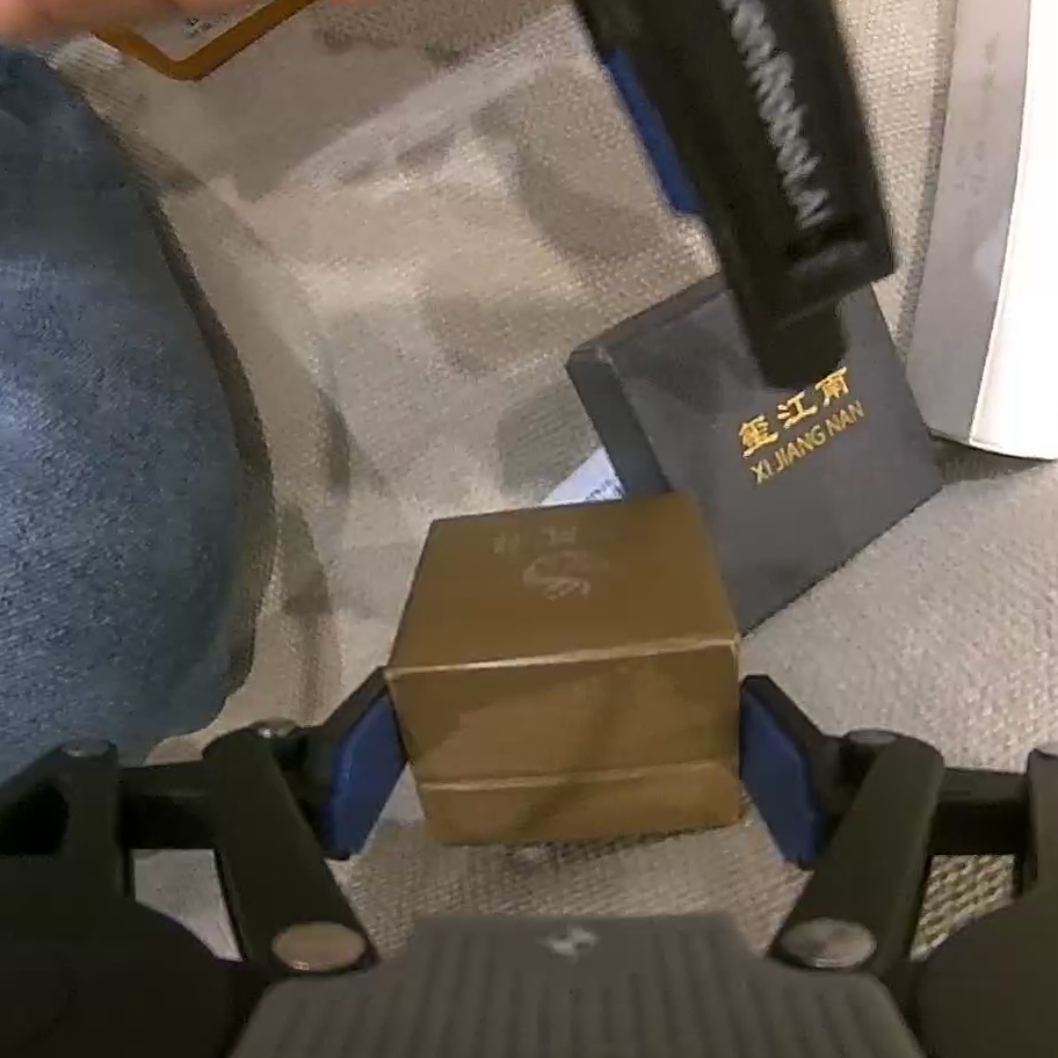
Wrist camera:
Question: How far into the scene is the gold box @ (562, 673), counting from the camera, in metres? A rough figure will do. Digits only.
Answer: 0.13

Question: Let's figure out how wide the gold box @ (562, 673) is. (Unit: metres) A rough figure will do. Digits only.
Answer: 0.05

